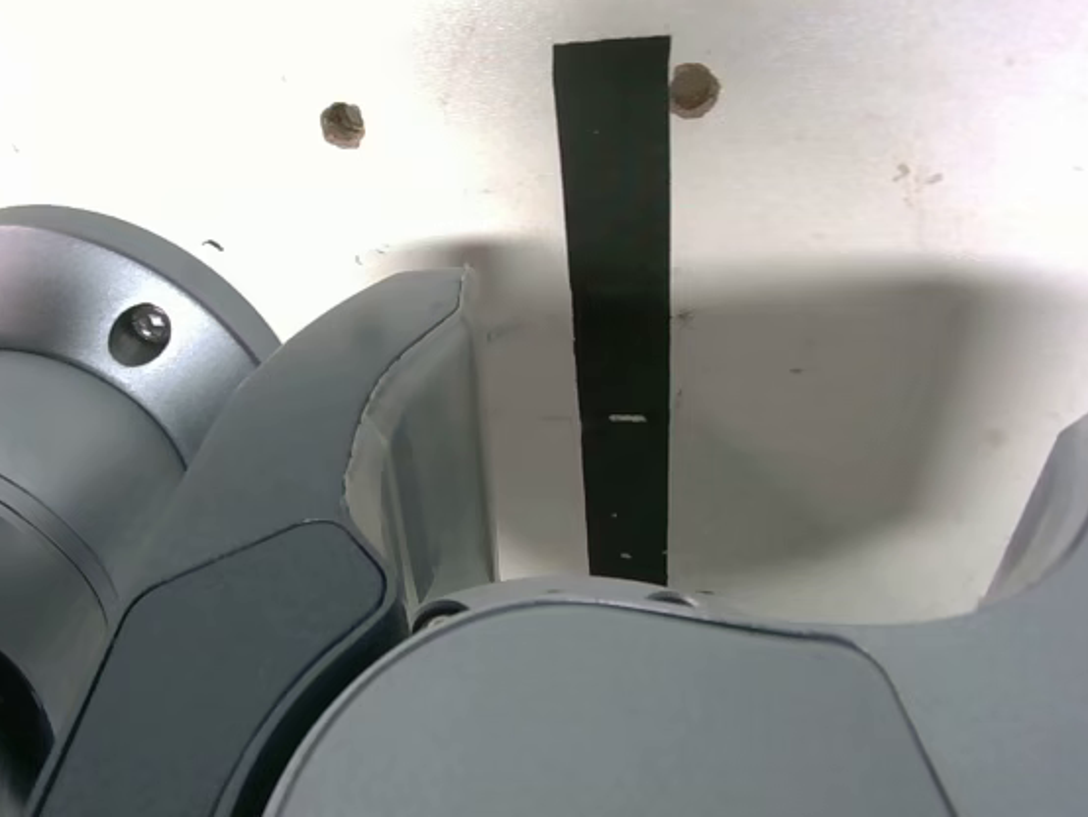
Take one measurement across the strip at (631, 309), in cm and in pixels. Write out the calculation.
True size ≈ 1.9 cm
Endpoints: (572, 309), (668, 309)
Size in pixels = 668 - 572 = 96 px
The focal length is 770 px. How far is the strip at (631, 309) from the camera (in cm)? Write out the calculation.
Distance from the camera = focal length · true size / size in pixels = 770 · 1.9 / 96 = 15.2 cm
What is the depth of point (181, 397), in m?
0.164
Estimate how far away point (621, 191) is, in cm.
14.4
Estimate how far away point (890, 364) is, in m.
0.156
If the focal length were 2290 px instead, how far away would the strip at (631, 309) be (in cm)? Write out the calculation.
Distance from the camera = focal length · true size / size in pixels = 2290 · 1.9 / 96 = 45.3 cm
